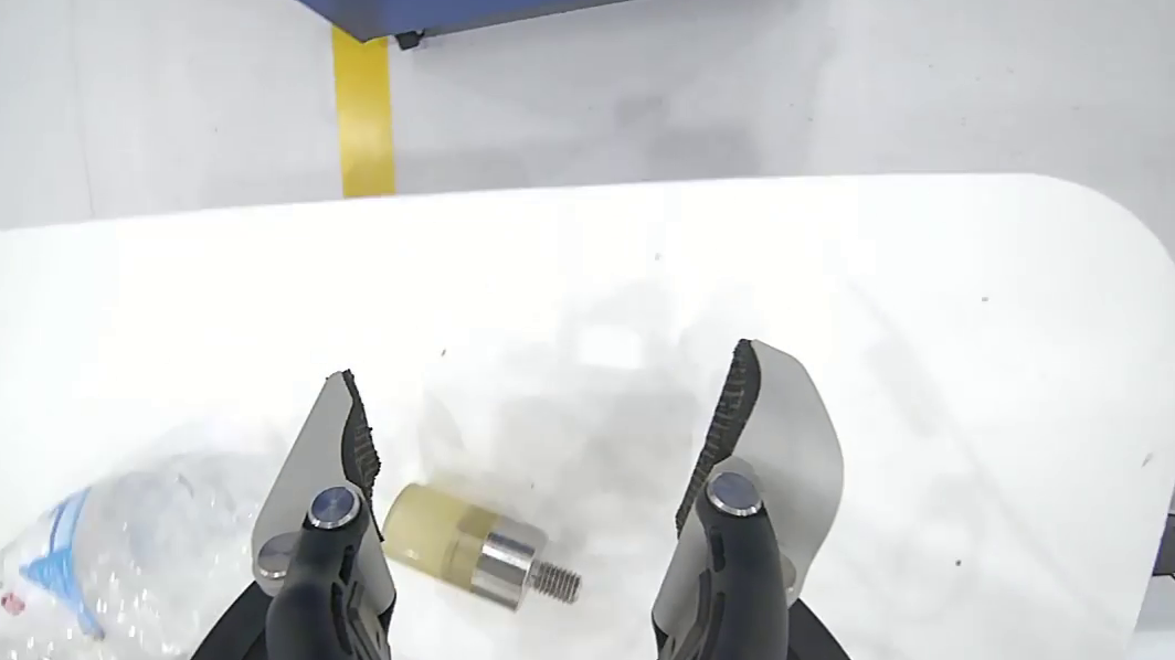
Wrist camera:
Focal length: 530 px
which farther the threaded cylinder or the table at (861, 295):
the threaded cylinder
the threaded cylinder physical width:
2.3 centimetres
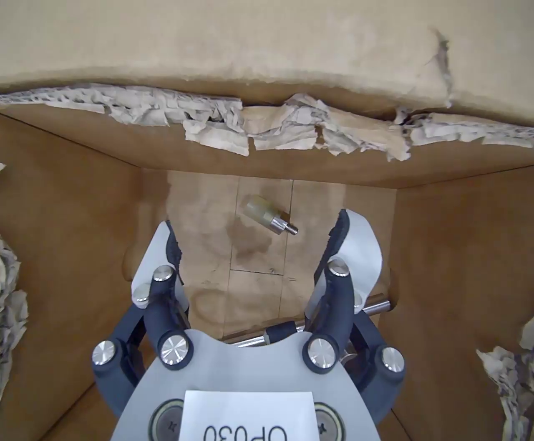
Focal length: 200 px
which farther the metal rod or the box:
the metal rod
the small threaded stud physical width:
2.6 centimetres
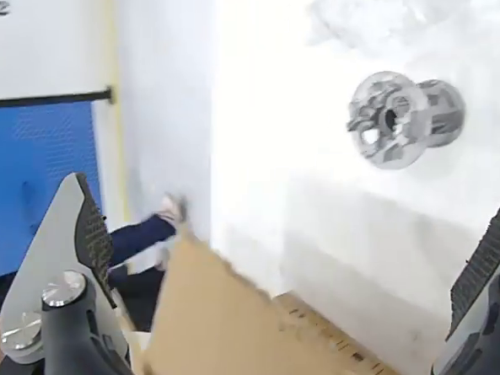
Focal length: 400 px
the metal hub physical width:
5.1 centimetres
